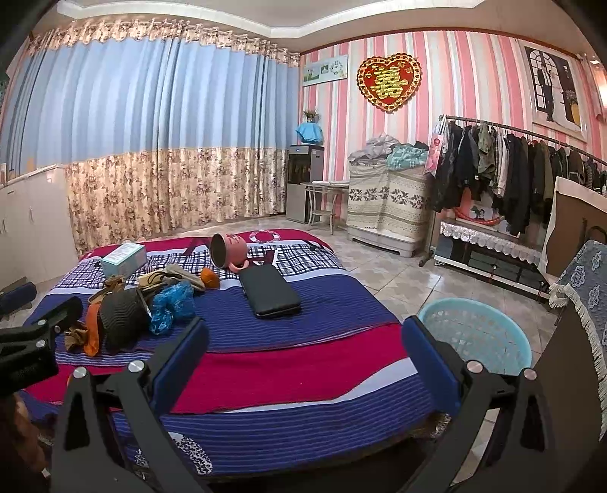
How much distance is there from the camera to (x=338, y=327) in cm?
33.7

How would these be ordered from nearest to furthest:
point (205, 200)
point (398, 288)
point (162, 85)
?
point (398, 288) < point (162, 85) < point (205, 200)

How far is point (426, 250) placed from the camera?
2.118m

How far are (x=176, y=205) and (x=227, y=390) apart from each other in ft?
8.348

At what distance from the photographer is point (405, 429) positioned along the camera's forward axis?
18.1 centimetres

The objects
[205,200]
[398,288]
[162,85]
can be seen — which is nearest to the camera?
[398,288]

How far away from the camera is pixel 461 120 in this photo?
1.515 metres

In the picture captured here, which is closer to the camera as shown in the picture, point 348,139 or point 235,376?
point 235,376

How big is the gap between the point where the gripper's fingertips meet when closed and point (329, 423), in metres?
0.160

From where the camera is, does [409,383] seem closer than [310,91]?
Yes

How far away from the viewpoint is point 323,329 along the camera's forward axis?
335mm

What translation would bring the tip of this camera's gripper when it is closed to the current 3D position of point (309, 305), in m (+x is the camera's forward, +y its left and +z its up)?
(0.268, -0.007, -0.062)

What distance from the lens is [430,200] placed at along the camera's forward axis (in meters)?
1.910

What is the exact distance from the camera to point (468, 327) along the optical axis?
0.407 metres

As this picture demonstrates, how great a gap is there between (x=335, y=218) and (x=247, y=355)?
2.713m

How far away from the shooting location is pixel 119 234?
6.122 feet

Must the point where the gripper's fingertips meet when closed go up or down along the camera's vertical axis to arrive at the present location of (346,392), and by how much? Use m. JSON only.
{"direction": "down", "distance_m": 0.130}

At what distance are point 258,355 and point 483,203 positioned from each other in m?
2.350

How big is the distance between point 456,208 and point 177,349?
8.012 ft

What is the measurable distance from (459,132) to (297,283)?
1.901m

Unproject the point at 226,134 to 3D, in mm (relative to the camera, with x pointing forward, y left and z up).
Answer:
(2444, 925, 1359)

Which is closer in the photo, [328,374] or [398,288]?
[328,374]

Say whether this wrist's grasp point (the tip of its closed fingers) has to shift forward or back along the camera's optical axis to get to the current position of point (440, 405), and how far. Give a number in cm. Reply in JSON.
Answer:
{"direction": "back", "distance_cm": 6.8}

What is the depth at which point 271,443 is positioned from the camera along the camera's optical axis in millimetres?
165

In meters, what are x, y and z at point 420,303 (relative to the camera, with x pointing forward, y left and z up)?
(1.315, -0.727, -0.341)

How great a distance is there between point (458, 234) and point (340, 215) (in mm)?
1464

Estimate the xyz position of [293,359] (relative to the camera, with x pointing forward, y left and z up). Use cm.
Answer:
(27.5, 1.3, -14.1)
